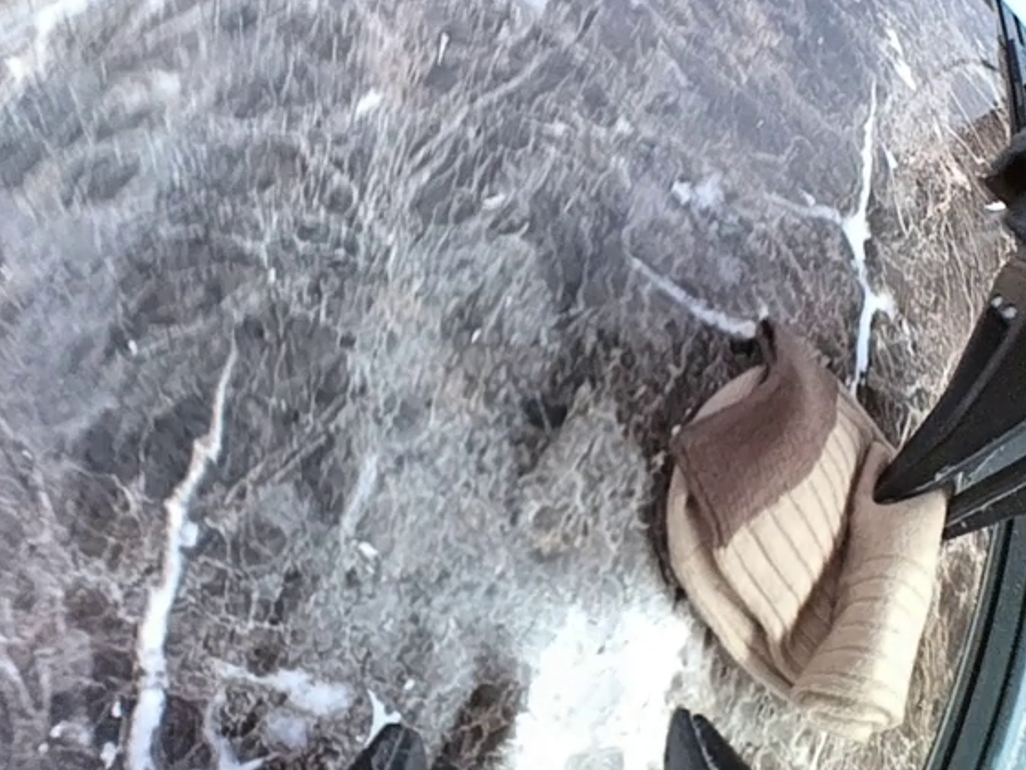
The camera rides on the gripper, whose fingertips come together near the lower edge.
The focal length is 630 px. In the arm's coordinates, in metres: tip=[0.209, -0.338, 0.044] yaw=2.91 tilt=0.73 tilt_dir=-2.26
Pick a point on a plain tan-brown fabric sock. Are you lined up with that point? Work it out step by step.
Plain tan-brown fabric sock: pixel (809, 577)
Going straight down, the gripper lands at: (490, 707)
Gap right in the picture ≈ 0.069 m
Gap up in the picture ≈ 0.025 m
Picture right, in the arm's axes = (cos(yaw), sin(yaw)) = (cos(2.91), sin(2.91)) = (-0.973, 0.230)
Picture up, in the arm's axes = (-sin(yaw), cos(yaw)) = (-0.230, -0.973)
Move = gap right × picture right + gap up × picture up = 0.069 × (-0.973, 0.230) + 0.025 × (-0.230, -0.973) = (-0.073, -0.008) m
Target = tip + move = (0.209, -0.338) + (-0.073, -0.008) = (0.136, -0.346) m
Distance to move = √((-0.073)² + (-0.008)²) = 0.073 m
Lined up (within 0.02 m)? 0.073 ≥ 0.02, so no
